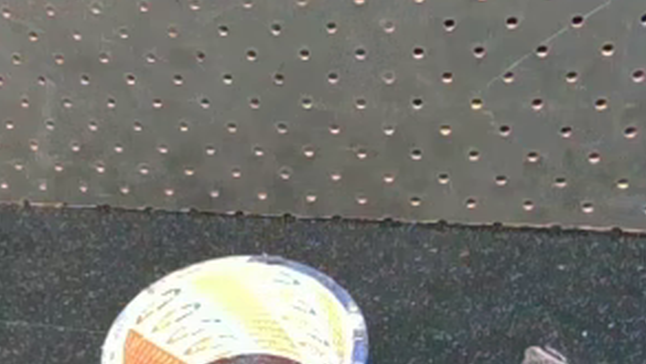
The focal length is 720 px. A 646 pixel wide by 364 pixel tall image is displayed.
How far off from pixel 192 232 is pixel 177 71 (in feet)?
0.27

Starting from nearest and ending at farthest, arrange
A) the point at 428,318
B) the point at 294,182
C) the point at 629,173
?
the point at 428,318, the point at 629,173, the point at 294,182

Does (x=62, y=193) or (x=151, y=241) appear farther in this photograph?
(x=62, y=193)

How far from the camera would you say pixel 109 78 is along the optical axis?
371mm

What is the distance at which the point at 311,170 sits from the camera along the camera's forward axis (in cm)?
37.8

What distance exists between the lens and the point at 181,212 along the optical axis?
15.32 inches

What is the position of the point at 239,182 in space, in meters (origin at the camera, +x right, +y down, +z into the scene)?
(-0.047, 0.000, 0.388)

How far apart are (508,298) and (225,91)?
162 millimetres

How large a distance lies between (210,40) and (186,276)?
0.14 m

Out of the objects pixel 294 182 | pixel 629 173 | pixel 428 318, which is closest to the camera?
pixel 428 318

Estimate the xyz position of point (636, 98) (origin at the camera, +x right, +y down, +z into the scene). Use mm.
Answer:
(131, -37, 335)

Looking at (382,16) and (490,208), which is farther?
(490,208)

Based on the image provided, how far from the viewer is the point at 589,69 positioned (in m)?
0.33

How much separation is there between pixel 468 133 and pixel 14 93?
0.803 feet

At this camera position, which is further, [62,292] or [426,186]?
[426,186]

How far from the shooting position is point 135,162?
394 mm

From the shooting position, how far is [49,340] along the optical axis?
30.5 cm

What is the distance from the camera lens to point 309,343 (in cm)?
28.4

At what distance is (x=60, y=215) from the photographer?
381mm

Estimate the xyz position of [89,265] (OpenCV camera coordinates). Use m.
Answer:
(-0.116, 0.042, 0.344)

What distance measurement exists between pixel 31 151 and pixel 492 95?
0.25 m

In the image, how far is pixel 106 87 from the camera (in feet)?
1.23

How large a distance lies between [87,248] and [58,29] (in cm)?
11.7
